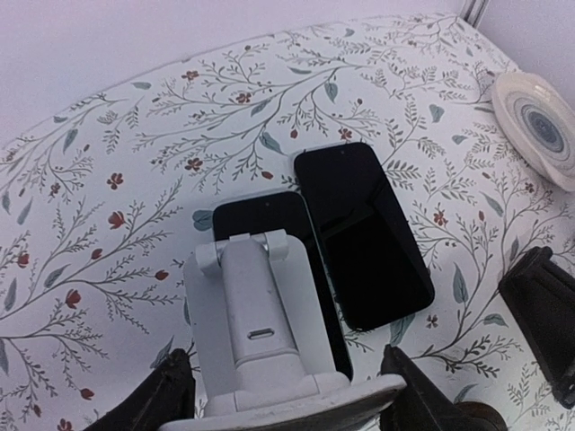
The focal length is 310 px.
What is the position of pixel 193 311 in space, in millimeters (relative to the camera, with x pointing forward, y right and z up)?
(150, -48, -52)

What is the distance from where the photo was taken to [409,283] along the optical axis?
0.20 metres

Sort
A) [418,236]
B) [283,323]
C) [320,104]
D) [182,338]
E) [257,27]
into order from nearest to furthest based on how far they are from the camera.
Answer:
[283,323]
[182,338]
[418,236]
[320,104]
[257,27]

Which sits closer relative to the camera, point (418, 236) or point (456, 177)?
point (418, 236)

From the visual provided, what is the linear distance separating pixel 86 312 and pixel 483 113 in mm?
450

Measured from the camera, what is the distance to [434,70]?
1.092ft

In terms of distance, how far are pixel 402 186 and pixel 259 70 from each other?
0.642 feet

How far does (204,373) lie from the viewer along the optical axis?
141 millimetres

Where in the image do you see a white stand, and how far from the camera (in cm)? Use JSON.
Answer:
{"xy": [259, 328], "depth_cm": 9.9}

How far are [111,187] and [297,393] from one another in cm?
23.8

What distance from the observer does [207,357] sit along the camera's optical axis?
143 mm

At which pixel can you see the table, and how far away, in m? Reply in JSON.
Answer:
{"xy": [91, 225], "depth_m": 0.222}

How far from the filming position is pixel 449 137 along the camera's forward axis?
279mm

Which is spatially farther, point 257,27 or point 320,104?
point 257,27

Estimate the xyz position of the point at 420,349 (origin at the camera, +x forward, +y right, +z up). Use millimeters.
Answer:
(189, 97, -99)

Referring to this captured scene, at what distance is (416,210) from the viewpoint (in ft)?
0.79

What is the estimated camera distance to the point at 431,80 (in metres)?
0.32

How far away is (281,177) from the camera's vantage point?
248 mm

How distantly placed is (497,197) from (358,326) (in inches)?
7.51
